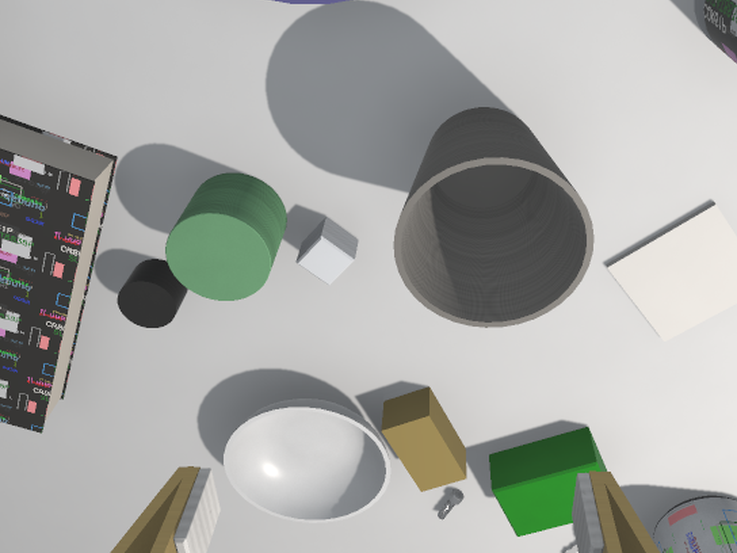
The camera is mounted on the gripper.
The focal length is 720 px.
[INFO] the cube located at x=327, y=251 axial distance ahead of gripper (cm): 23
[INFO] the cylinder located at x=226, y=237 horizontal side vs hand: left
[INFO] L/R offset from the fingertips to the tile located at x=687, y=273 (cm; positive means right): 15
